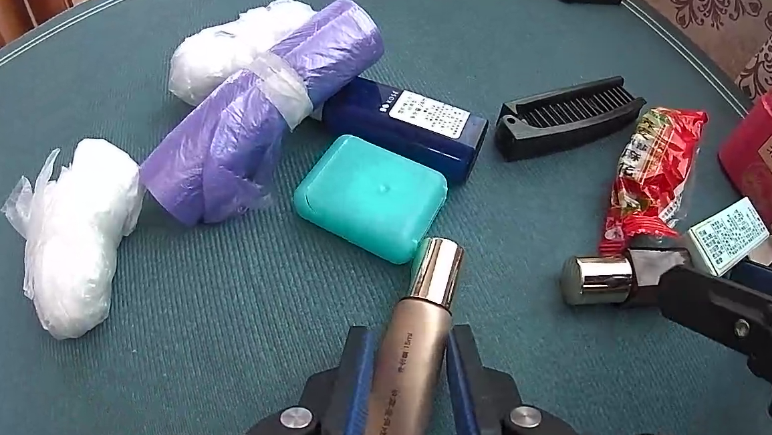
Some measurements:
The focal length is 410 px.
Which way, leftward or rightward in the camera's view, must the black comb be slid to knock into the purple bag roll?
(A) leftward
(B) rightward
(A) leftward
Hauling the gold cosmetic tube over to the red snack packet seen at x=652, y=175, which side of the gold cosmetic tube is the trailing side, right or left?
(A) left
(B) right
(A) left
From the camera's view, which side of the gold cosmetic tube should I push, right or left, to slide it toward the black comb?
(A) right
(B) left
(B) left
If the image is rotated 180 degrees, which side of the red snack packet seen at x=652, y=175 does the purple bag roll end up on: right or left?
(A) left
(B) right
(B) right
